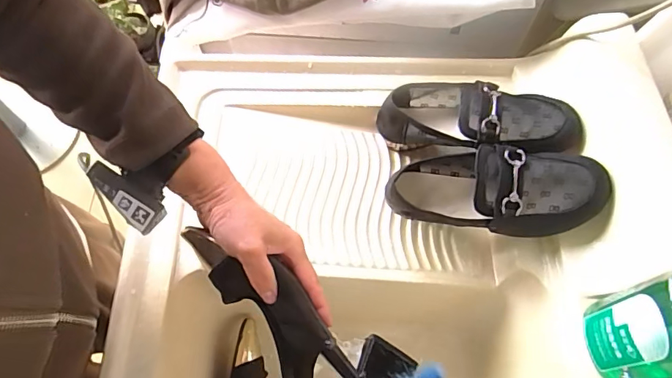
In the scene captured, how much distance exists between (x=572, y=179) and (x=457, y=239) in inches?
6.10

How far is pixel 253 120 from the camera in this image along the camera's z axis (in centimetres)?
59.6

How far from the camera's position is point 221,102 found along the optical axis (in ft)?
1.97

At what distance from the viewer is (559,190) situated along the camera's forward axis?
18.72 inches

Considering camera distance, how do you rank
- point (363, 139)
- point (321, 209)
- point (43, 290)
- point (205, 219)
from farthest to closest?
point (363, 139), point (321, 209), point (205, 219), point (43, 290)

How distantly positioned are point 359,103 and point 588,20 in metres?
0.29

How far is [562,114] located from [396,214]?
0.732 feet

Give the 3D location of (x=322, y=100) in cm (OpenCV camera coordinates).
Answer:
(-1.8, -11.9, 61.2)

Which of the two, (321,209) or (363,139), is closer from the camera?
(321,209)

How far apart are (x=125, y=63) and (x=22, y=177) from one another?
0.15 m

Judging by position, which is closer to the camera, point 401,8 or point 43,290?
point 43,290

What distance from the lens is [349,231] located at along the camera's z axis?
55.5cm

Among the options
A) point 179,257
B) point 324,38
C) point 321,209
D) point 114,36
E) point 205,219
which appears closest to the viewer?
point 114,36

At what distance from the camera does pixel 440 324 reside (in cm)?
65.5

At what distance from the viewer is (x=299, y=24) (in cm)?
64.1

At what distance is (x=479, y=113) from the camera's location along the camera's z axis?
0.53m

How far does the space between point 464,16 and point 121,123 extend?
17.24 inches

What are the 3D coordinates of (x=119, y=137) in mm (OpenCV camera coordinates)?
(-173, -41, 365)

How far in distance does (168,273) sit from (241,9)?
364mm

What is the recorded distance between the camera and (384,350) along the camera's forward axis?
0.40 metres

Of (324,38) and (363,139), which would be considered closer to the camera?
(363,139)

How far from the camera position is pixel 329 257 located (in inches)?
21.10

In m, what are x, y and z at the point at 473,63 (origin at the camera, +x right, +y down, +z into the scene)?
(0.187, -0.170, 0.622)
